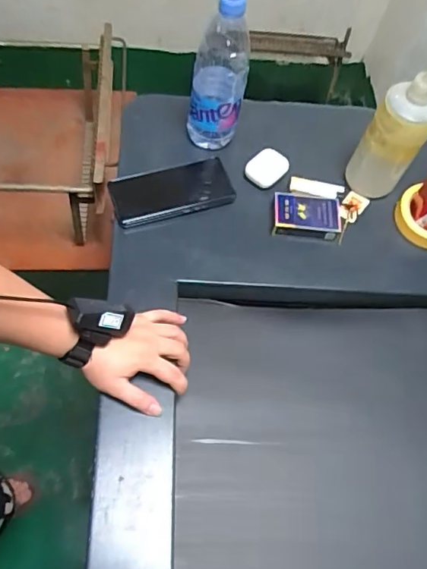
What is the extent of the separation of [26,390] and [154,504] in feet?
3.248

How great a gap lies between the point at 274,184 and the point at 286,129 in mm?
111

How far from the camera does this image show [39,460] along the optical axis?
1.284 metres

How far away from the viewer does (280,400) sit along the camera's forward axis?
0.626 m

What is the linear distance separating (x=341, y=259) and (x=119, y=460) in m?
0.406

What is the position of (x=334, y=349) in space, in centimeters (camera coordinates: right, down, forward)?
(15.8, 8.8, 66.8)

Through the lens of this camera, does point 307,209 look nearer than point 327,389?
No

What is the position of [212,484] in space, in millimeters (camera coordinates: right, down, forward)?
(-1, 232, 551)

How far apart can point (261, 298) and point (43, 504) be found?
0.939 meters

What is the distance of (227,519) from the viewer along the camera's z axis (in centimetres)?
53.2

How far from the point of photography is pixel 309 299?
0.690 m

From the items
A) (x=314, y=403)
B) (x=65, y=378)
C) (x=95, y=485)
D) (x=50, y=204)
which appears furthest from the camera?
(x=65, y=378)

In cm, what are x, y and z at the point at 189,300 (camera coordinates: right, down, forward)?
(-3.4, 2.5, 68.5)

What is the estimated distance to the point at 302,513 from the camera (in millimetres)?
543

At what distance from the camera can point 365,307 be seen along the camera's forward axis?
70.6 centimetres

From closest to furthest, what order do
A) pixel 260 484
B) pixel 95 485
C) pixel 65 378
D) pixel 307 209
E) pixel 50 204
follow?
pixel 95 485 → pixel 260 484 → pixel 307 209 → pixel 50 204 → pixel 65 378

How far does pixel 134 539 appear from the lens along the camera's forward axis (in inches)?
18.82

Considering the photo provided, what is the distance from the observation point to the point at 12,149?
1.166 metres

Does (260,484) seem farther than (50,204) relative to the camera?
No

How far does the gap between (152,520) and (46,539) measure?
2.900 feet

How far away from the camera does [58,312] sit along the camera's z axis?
50.3 cm

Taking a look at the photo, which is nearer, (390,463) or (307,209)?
(390,463)

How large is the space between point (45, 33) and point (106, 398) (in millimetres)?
1475
